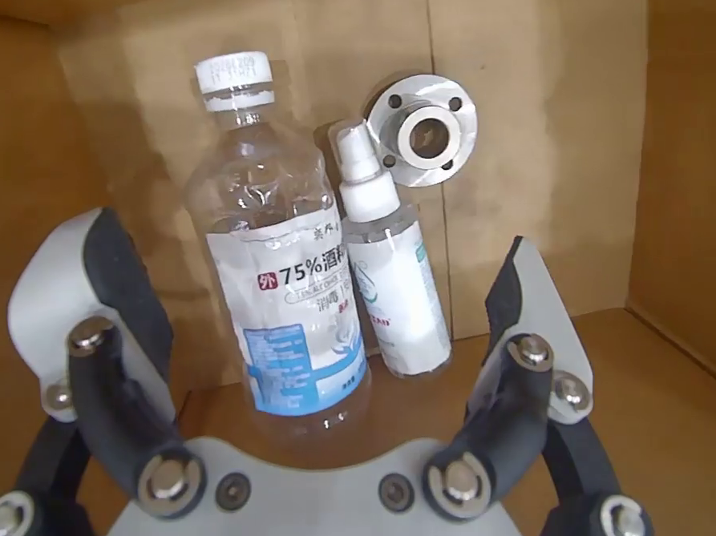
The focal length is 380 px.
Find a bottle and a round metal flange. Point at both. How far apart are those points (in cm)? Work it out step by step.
Bottle: at (386, 251), depth ~ 17.7 cm
Round metal flange: at (422, 125), depth ~ 18.0 cm
Difference in the image plane ~ 6.2 cm
Depth difference = 18.0 - 17.7 = 0.3 cm
Straight-line distance = sqrt(difference in the image plane**2 + depth difference**2) = sqrt(6.2**2 + 0.3**2) = 6.2 cm
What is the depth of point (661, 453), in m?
0.150
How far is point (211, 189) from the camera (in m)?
0.151
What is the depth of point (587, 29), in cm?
18.0
